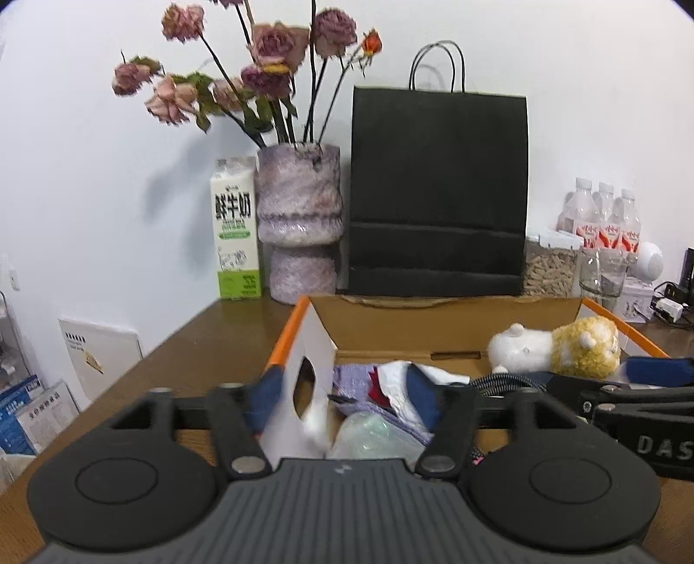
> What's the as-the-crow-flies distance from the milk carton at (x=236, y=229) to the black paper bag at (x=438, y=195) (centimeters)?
31.6 cm
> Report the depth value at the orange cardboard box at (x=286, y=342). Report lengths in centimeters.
23.4 cm
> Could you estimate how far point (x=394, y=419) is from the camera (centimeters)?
18.2 cm
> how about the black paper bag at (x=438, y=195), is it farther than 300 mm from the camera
yes
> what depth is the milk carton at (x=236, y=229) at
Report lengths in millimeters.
498 mm
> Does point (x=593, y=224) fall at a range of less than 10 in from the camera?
no
